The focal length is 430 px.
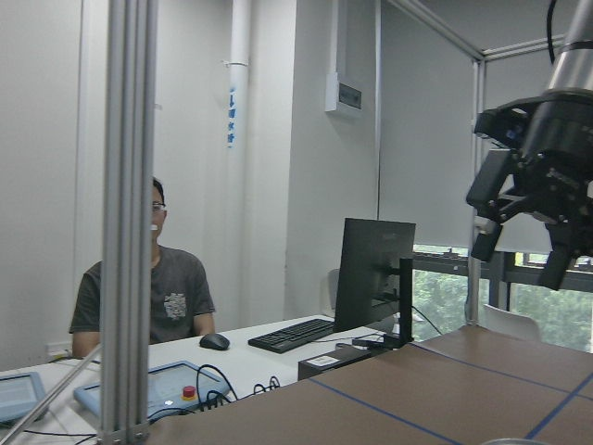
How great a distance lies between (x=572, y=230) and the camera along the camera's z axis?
0.39m

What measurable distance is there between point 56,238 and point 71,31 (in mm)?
1000

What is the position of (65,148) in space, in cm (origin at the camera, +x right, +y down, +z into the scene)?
(-111.2, -36.4, 206.7)

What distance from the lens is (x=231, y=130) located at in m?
2.50

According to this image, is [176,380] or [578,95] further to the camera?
[176,380]

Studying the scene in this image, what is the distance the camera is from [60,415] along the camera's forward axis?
878 mm

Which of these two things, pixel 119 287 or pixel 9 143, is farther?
pixel 9 143

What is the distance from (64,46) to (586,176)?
2315mm

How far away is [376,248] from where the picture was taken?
1239 mm

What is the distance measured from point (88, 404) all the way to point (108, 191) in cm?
53.6

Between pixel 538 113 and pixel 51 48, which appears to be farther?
pixel 51 48

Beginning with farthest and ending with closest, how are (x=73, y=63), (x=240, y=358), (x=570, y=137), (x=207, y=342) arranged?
(x=73, y=63) → (x=207, y=342) → (x=240, y=358) → (x=570, y=137)

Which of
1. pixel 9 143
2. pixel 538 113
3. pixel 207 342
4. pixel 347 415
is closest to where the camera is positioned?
pixel 538 113

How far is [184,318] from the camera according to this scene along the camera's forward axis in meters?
1.56

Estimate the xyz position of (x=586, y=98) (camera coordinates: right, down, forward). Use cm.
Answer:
(24.5, -10.6, 36.2)

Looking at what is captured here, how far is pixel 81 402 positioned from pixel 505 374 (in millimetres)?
932

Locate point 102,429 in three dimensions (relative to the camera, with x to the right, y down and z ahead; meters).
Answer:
(-0.284, 0.301, 0.628)

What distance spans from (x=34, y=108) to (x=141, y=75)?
1.74 meters

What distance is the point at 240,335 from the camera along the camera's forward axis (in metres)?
1.46

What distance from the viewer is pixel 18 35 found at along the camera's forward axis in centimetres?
195.4

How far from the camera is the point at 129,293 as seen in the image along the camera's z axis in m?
0.63

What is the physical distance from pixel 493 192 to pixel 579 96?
0.350ft

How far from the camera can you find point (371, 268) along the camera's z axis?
3.975 ft
